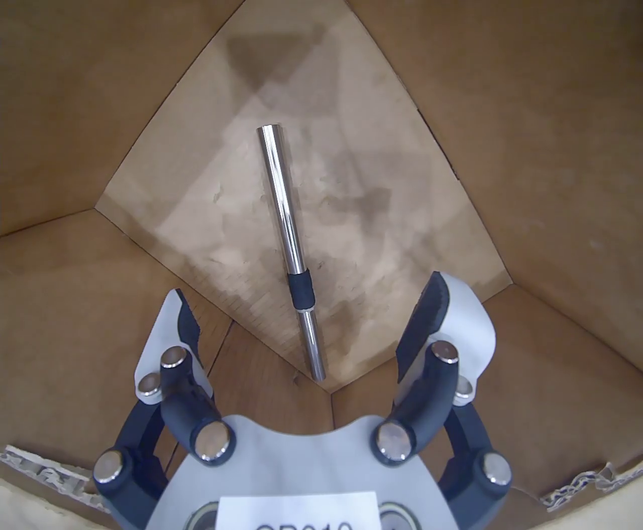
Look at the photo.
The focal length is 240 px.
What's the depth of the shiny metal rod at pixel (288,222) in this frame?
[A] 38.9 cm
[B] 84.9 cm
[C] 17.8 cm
C
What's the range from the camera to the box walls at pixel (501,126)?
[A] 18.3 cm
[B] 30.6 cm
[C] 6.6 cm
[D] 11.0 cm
D
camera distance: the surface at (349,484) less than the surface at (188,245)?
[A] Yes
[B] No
A
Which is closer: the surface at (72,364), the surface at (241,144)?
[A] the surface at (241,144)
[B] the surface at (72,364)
B
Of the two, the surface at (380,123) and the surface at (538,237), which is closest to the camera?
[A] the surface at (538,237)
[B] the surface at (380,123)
A
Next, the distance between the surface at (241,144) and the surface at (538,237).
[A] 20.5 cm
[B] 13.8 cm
A
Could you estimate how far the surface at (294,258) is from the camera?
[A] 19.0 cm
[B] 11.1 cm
A
